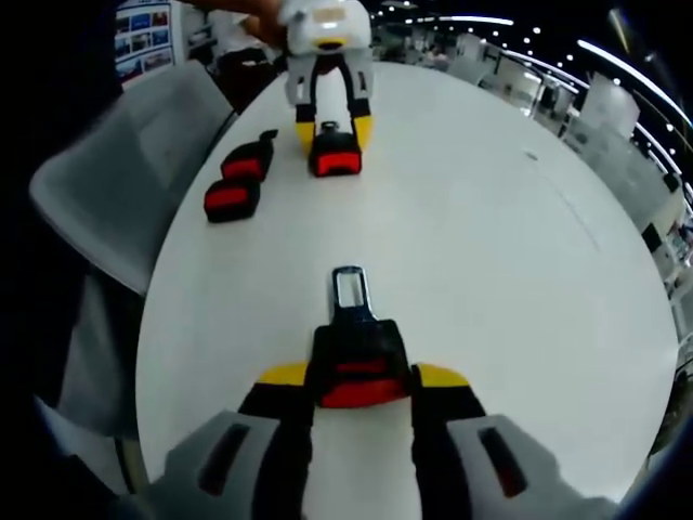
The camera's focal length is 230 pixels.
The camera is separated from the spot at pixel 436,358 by 5.2 in.
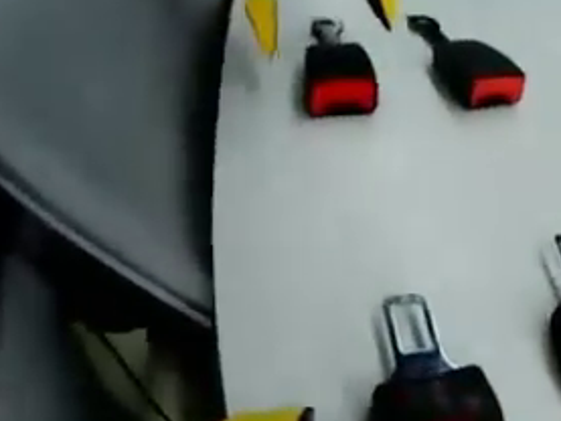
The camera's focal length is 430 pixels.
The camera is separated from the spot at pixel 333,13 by 15.9 in.
